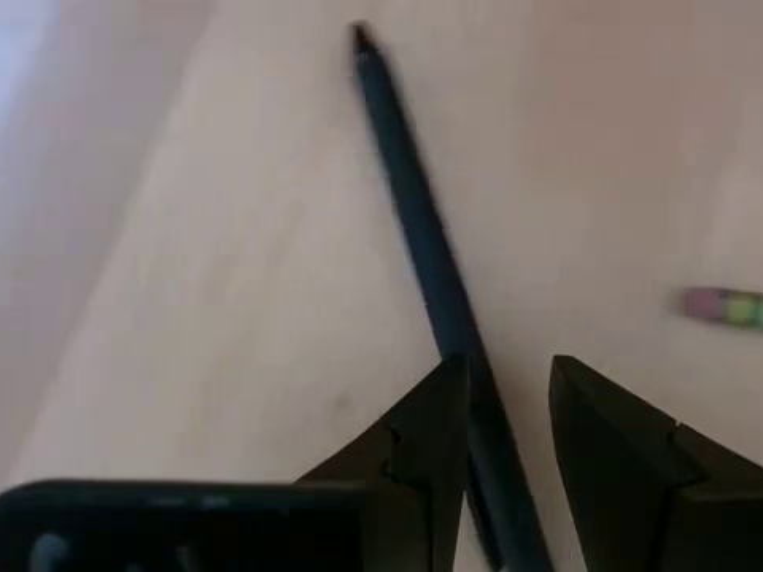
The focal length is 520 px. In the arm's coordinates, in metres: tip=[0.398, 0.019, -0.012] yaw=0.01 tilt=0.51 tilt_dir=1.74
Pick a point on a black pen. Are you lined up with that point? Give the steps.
Black pen: at (428, 272)
Going straight down, the gripper lands at: (494, 381)
Error right in the image ~ -0.012 m
Error up in the image ~ 0.021 m
Image right, in the arm's axes = (cos(yaw), sin(yaw)) = (cos(0.01), sin(0.01)) = (1.000, 0.010)
Image up, in the arm's axes = (-sin(yaw), cos(yaw)) = (-0.010, 1.000)
Move = error right * image right + error up * image up = -0.012 * (1.000, 0.010) + 0.021 * (-0.010, 1.000) = (-0.012, 0.021) m
New position = tip + move = (0.398, 0.019) + (-0.012, 0.021) = (0.386, 0.040) m
Distance to move = sqrt((-0.012)**2 + 0.021**2) = 0.024 m
Lined up (within 0.02 m)? 0.024 >= 0.02, so no
